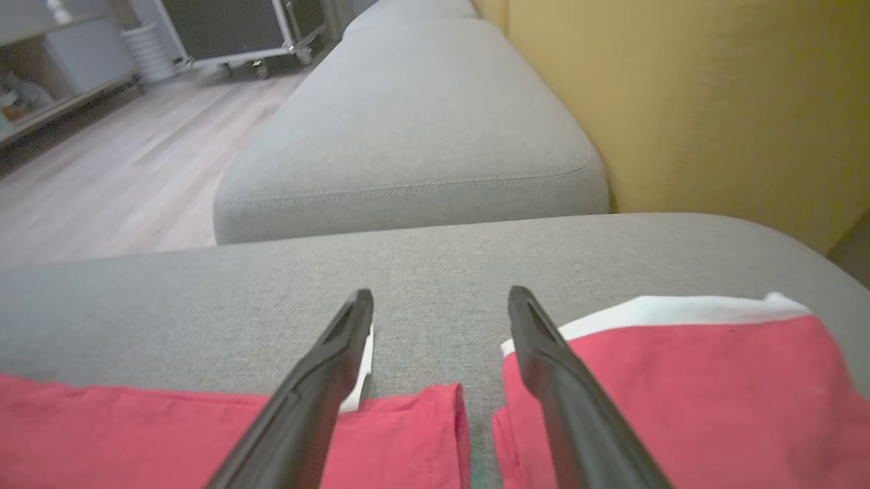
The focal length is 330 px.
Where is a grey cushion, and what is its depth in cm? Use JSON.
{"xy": [424, 136], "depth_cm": 45.2}
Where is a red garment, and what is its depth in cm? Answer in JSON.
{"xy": [92, 437], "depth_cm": 15.6}
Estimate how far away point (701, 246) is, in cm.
26.1
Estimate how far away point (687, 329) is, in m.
0.151
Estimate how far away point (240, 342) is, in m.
0.206
